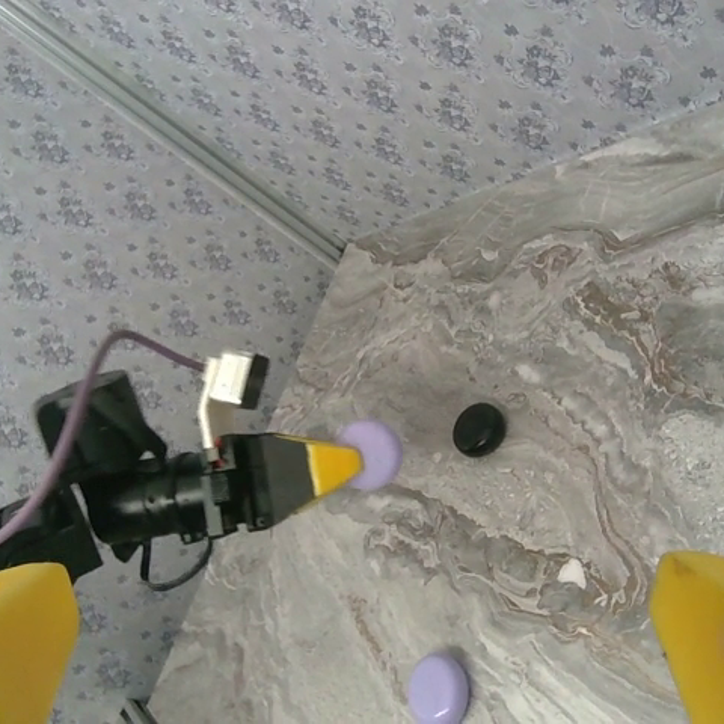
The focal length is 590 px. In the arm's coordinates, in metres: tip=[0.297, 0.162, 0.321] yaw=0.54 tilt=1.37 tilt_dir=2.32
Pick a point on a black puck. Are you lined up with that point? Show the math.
Black puck: pixel (480, 426)
Spot straight below the gripper: right of the picture
Error right in the picture ≈ -0.136 m
Error up in the picture ≈ 0.292 m
Picture right, in the arm's axes = (cos(yaw), sin(yaw)) = (cos(0.54), sin(0.54)) = (0.858, 0.514)
Picture up, in the arm's axes = (-sin(yaw), cos(yaw)) = (-0.514, 0.858)
Move = error right × picture right + error up × picture up = -0.136 × (0.858, 0.514) + 0.292 × (-0.514, 0.858) = (-0.267, 0.181) m
New position = tip + move = (0.297, 0.162) + (-0.267, 0.181) = (0.030, 0.343) m
Length of the move = √((-0.267)² + 0.181²) = 0.323 m
Lined up (within 0.02 m)? 0.323 ≥ 0.02, so no
